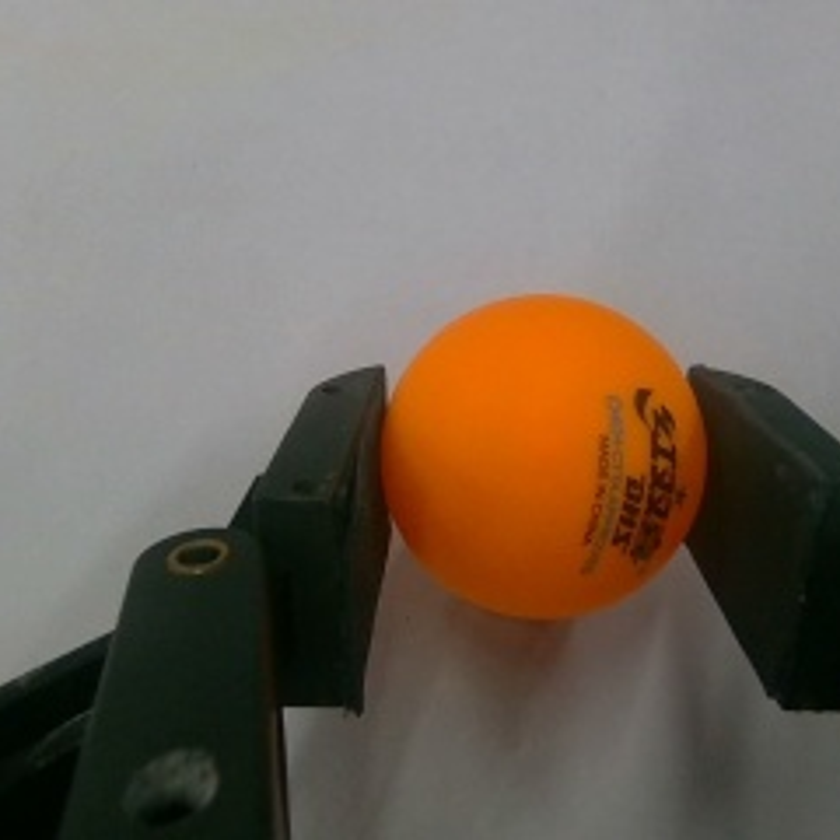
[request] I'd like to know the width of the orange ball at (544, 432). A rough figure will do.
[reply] 3cm
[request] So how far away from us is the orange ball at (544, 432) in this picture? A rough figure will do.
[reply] 8cm
